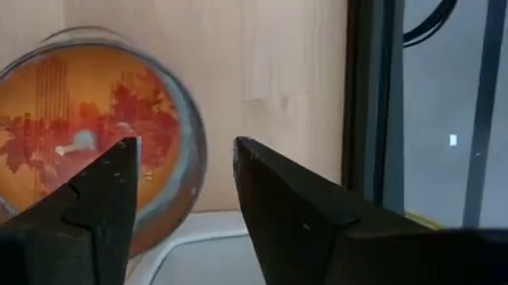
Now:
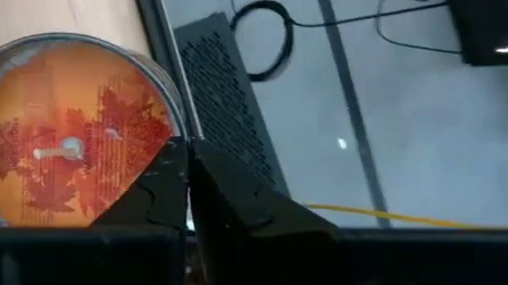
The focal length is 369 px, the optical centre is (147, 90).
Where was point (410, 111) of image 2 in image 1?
out of view
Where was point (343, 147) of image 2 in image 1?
[453, 143]
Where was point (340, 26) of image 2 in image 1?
out of view
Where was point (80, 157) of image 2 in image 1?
moved
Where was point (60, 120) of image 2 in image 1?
moved
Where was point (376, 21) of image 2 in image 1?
out of view
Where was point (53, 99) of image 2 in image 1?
moved
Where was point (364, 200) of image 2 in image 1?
[456, 207]
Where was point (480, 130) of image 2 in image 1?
out of view
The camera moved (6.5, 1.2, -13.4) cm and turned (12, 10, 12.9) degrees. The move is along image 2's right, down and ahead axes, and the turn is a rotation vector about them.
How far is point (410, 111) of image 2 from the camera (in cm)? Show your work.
Same point in image 1: out of view, so can't triangulate
Estimated depth ≈ 169.3 cm
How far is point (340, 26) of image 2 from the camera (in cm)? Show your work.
Same point in image 1: out of view, so can't triangulate
Estimated depth ≈ 156.4 cm
